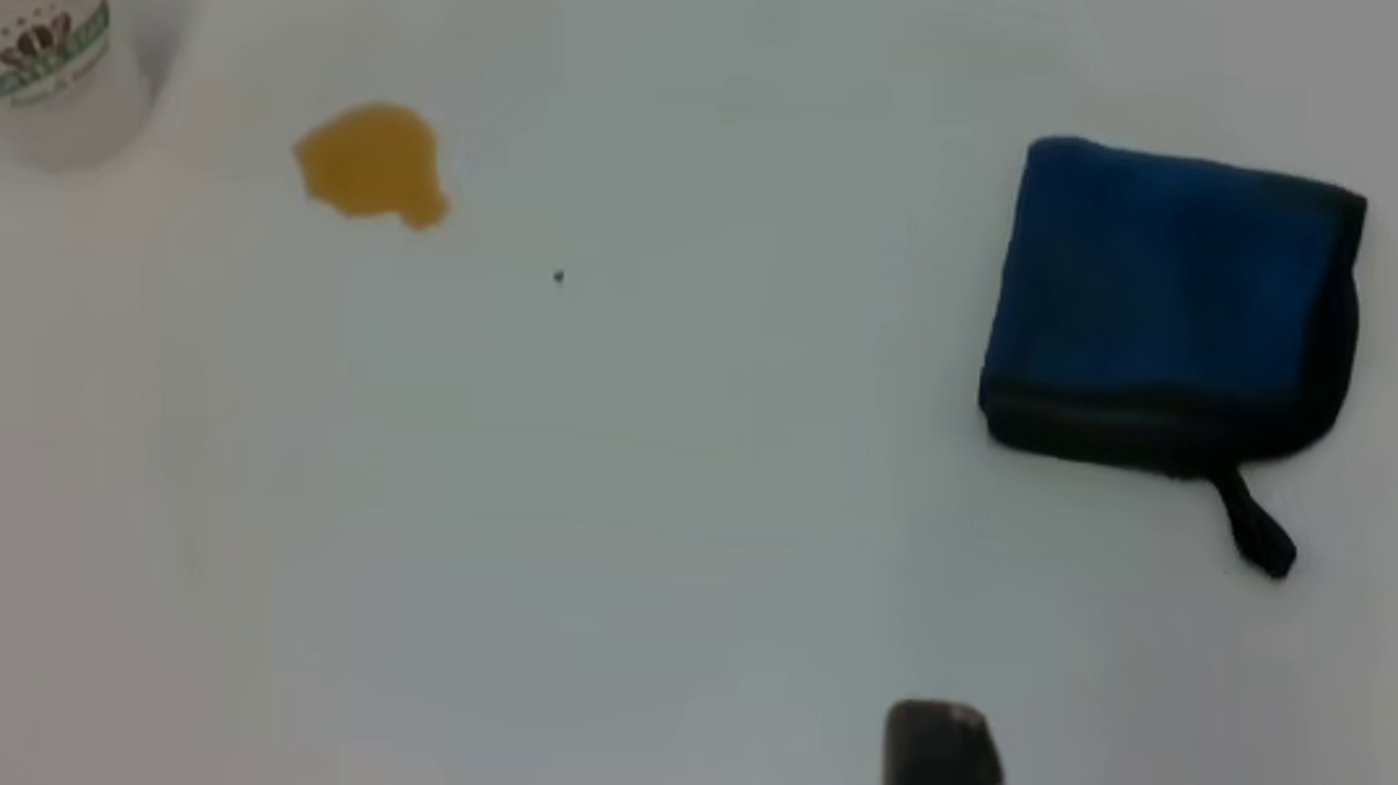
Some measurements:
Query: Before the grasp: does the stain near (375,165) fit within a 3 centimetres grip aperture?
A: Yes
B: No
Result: B
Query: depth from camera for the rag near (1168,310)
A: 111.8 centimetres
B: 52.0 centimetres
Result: B
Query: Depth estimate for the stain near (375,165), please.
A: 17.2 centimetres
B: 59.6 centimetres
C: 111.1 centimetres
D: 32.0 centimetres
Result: B
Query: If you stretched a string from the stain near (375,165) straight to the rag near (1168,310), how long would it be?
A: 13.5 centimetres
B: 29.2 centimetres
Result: B
